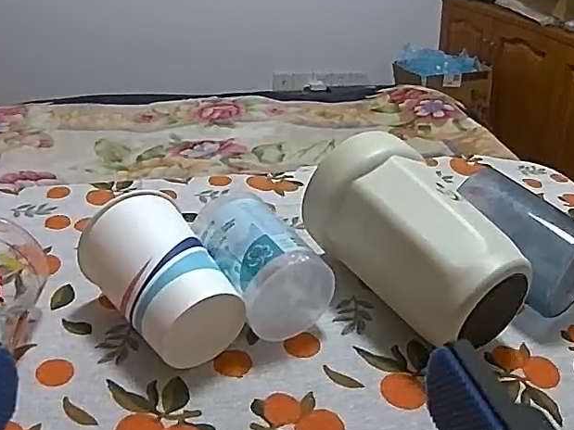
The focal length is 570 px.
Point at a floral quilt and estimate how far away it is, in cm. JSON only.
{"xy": [184, 138], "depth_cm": 128.5}
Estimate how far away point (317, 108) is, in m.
1.48
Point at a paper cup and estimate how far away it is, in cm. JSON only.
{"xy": [143, 255], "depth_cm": 29.1}
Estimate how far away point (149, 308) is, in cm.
27.5
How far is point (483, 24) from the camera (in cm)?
200.3
